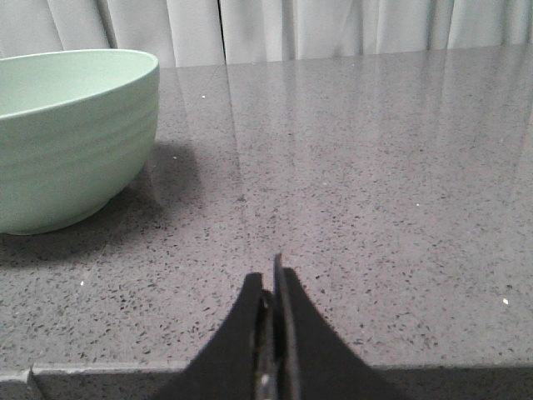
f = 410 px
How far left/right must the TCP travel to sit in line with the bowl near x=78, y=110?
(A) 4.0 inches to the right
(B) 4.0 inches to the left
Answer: (B) 4.0 inches to the left
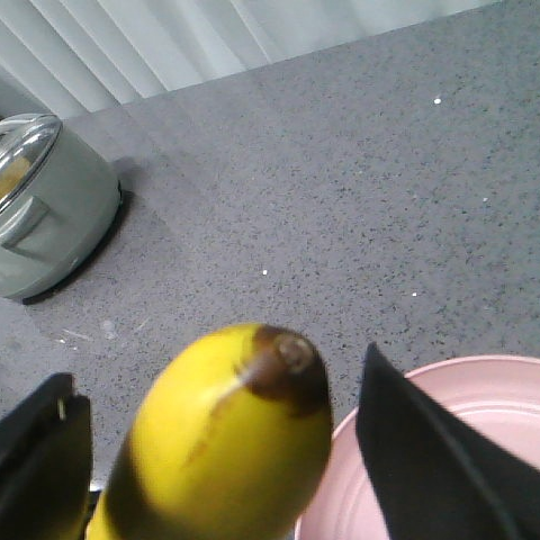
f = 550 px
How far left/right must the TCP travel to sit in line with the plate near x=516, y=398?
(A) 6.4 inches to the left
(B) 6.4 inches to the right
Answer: (B) 6.4 inches to the right
